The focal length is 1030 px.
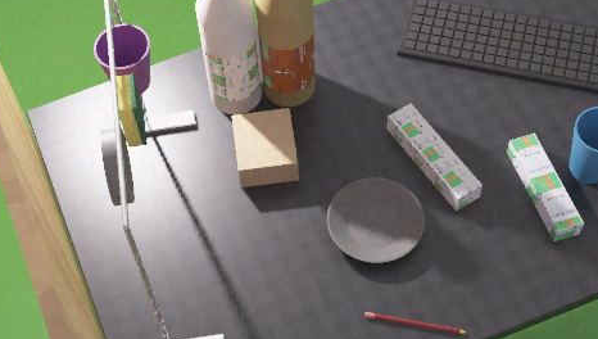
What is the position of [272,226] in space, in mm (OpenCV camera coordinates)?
(-42, 90, 1634)

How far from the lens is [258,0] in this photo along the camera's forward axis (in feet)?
5.126

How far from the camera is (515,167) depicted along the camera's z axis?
5.496 feet

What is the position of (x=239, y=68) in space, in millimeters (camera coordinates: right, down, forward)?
(-95, -160, 1642)

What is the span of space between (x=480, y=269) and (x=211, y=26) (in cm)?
54.6

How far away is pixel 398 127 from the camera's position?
1.677 m

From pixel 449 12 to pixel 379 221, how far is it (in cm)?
42.5

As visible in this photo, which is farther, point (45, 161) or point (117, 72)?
point (45, 161)

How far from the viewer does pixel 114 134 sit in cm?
127.1

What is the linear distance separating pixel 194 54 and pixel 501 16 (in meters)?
0.533

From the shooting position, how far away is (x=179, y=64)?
5.923 feet

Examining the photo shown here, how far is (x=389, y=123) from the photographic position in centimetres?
170.1

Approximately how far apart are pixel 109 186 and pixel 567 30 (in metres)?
0.907

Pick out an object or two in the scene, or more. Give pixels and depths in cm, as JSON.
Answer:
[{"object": "box", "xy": [264, 148], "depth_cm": 164.7}, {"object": "pen", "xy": [415, 322], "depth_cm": 153.6}, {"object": "bottle", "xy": [286, 34], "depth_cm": 158.5}]

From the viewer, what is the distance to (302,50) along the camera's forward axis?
163.4 centimetres

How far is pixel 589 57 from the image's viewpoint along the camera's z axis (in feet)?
5.785
